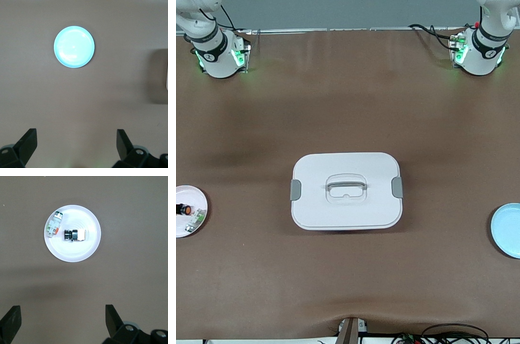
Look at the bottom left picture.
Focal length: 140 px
Q1. In image terms, is the plate near (75, 252) left of the end effector?
A1. nope

Q2. How far ahead of the fingertips is the plate near (75, 252), measured along the gripper's pointing direction?
A2. 12.9 inches

